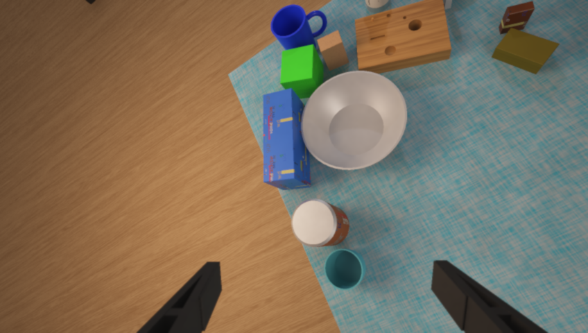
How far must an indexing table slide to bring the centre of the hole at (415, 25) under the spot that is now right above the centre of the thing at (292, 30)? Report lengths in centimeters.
Around 23.8 cm.
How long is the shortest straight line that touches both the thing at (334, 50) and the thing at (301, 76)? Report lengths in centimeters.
Around 0.9 cm.
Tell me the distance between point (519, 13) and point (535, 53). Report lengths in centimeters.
Around 7.0 cm.
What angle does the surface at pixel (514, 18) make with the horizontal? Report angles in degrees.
Around 90°.
